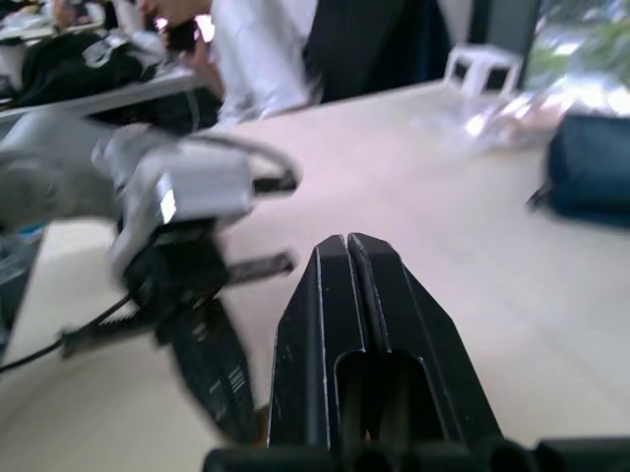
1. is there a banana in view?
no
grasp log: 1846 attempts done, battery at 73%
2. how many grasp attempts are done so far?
1846 grasp attempts have been done.
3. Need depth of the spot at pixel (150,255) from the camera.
7.3 inches
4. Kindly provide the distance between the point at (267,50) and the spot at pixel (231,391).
35.8 inches
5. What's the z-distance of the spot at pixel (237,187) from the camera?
7.2 inches
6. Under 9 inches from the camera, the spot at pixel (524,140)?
No
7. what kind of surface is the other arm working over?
a pale, off-white tabletop
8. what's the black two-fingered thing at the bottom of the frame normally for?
gripping and picking things up
